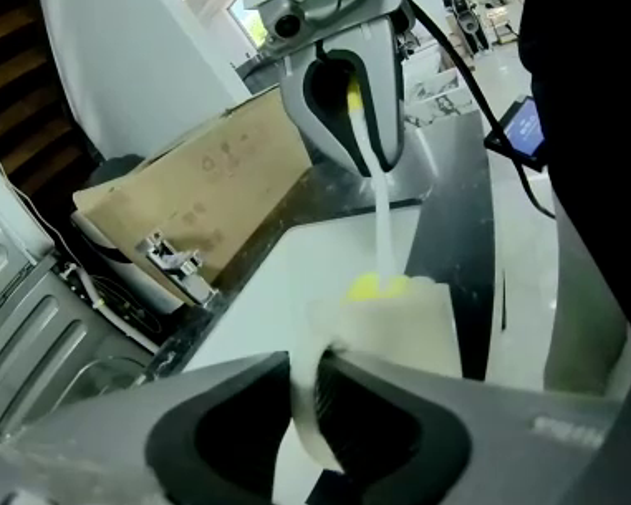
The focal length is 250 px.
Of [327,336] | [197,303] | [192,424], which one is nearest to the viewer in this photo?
[192,424]

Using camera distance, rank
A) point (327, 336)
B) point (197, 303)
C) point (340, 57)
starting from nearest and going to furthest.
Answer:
1. point (327, 336)
2. point (340, 57)
3. point (197, 303)

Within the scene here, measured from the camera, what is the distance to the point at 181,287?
423 mm

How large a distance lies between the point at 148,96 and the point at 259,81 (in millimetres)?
557

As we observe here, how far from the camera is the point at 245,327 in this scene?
374mm

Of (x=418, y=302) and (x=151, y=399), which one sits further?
(x=418, y=302)

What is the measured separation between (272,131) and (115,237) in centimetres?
51.1

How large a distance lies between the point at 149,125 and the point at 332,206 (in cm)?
121.4

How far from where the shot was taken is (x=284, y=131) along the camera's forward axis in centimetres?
65.4

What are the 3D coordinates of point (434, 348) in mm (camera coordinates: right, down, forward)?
(65, 53, 128)

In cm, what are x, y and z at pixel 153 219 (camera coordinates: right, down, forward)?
(-31.3, -5.9, 42.1)

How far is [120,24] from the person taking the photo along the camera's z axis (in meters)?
0.62

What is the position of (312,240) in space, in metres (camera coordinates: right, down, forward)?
(-0.006, -0.021, 0.448)

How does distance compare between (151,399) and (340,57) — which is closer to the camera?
(151,399)

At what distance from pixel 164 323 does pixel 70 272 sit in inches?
24.66

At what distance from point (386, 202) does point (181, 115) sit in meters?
1.16

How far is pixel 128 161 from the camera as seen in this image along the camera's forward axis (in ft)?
3.44

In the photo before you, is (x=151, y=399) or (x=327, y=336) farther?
(x=327, y=336)

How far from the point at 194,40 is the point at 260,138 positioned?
0.54 meters

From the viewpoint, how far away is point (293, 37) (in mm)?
134

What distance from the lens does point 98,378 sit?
49.5cm

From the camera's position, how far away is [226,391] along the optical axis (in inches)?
2.74

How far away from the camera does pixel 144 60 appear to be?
74.4 centimetres
